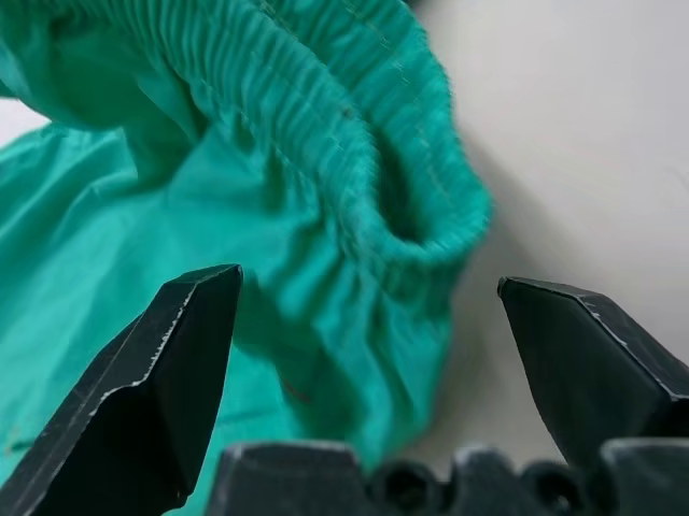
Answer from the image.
What's the depth to the spot at pixel (104, 31)?
Answer: 121 mm.
How far from the camera would you say the spot at pixel (537, 342) is?
Answer: 85 mm.
What's the distance to the spot at pixel (308, 406) from the camera position?
Answer: 99 mm.
